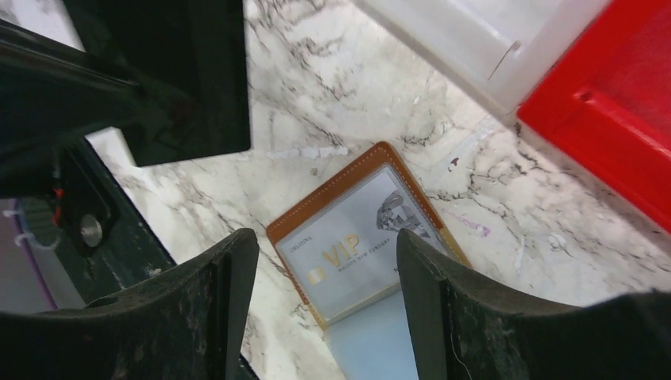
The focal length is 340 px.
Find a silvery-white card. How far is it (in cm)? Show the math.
Position in the image: (339, 249)
Edge pixels: (329, 205), (389, 288)
Size in pixels = √((389 − 329)² + (288 − 205)²) = 102 px
Physical size ≈ 5.9 cm
Depth = focal length × physical size ÷ size in pixels = 340 × 5.9 ÷ 102 = 19.7 cm
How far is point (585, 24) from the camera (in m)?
0.100
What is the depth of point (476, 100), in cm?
17.4
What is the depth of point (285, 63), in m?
0.220
